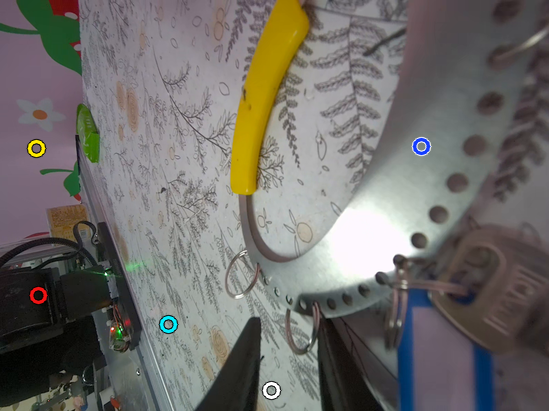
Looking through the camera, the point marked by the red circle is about 31.6 centimetres away.
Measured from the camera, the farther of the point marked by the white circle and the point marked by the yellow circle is the point marked by the yellow circle.
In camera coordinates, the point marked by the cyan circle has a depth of 25.1 centimetres.
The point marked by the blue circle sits 5.7 centimetres from the camera.
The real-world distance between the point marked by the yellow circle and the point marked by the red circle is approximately 33.0 centimetres.
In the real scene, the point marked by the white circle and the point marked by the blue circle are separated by 14.2 centimetres, point to point.
